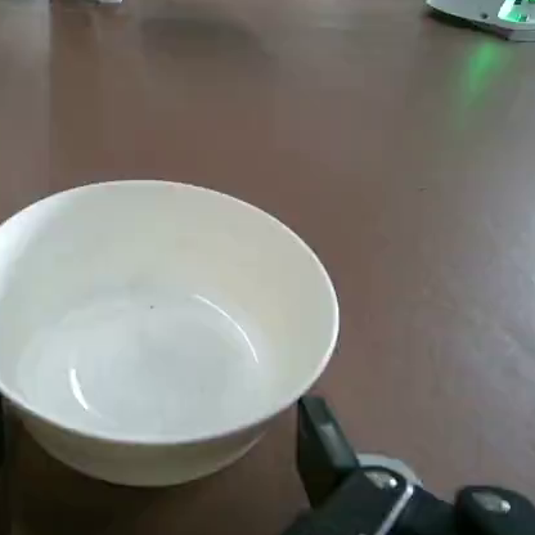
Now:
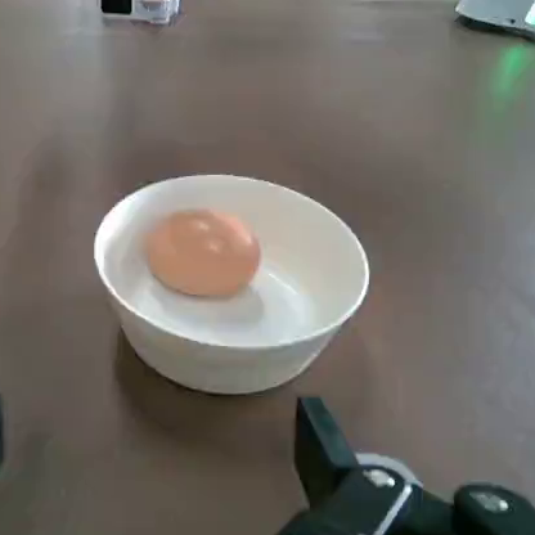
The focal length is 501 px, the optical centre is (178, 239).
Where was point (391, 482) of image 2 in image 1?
on the gripper
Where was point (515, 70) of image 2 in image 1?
[487, 69]
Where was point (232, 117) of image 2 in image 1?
[183, 108]
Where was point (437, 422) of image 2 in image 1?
hidden
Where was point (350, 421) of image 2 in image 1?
hidden
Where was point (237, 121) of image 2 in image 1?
[189, 113]
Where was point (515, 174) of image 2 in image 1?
[498, 180]
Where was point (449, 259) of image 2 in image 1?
[431, 284]
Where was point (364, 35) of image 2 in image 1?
[333, 24]
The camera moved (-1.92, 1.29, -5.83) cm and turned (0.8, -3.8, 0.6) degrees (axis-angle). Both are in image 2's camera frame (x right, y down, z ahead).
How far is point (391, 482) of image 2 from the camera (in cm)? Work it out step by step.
Match in image 1: it moves with the camera, so can't triangulate
Depth by eye ≈ 9.4 cm
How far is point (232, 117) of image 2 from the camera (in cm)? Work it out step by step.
Match in image 1: (183, 108)
Lens distortion: small
Corrected for the turn = (183, 108) rotated by (-0.8, 3.8, -0.6) degrees = (215, 115)
Disparity in x = 215 - 232 = -17 px
Pixels from centre = 215 - 178 = 37 px
Depth = (focal length × move right - pixels from centre × move ahead) / disparity = (501 × (-1.92) - 37 × (-5.83)) / (-17) = (-961.92 - (-215.71)) / (-17) = -746.21 / (-17) = 43.9 cm
